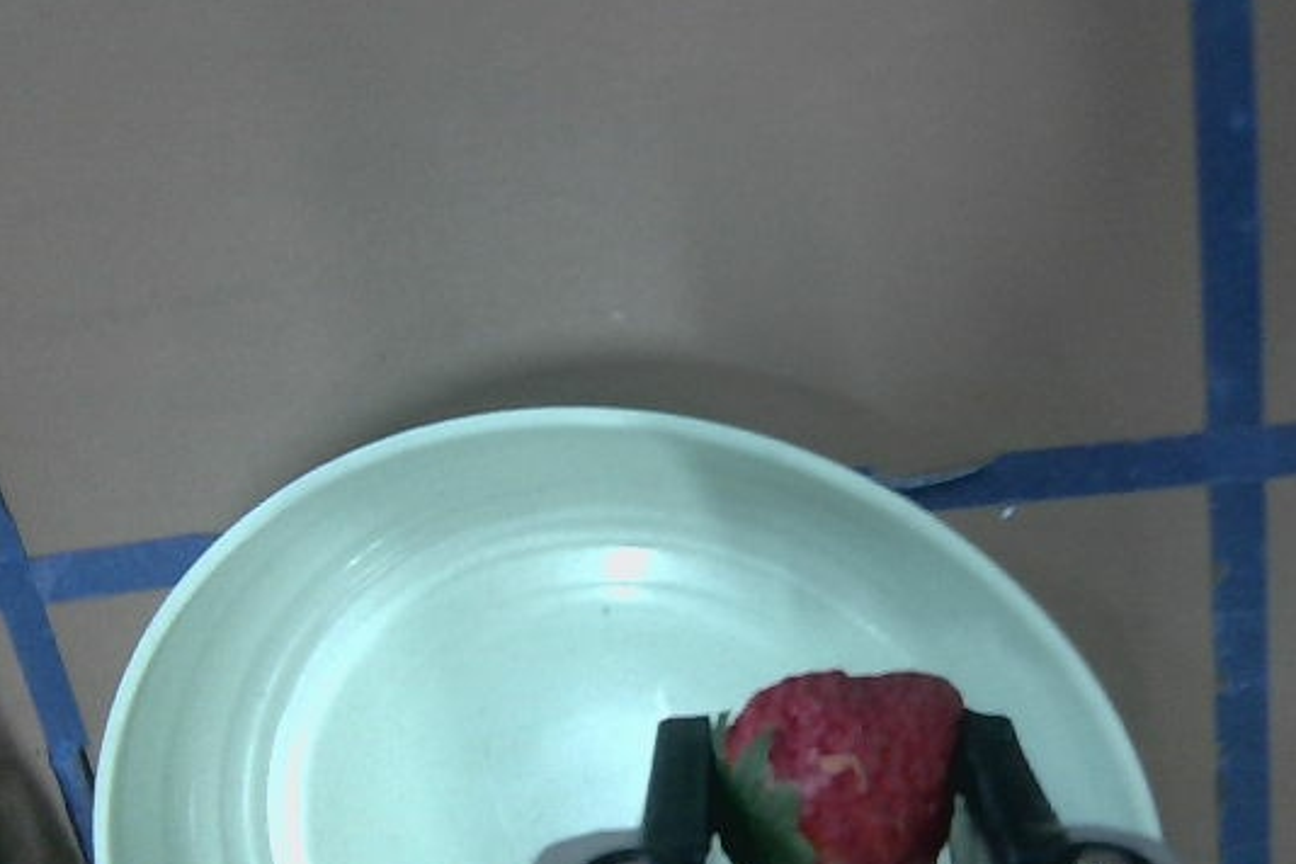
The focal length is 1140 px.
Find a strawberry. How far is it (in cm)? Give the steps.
Pixel: (836, 768)
Edges: (724, 803), (950, 810)
Span in the image = √((950 − 724)² + (810 − 803)²) = 226 px
Actual span ≈ 2.8 cm
Distance from the camera = focal length × actual span ÷ span in the image = 1140 × 2.8 ÷ 226 = 14.1 cm
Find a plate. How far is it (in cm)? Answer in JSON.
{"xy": [413, 675], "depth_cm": 22.0}
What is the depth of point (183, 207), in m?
0.204
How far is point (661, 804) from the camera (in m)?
0.129
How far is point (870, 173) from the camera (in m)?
0.192
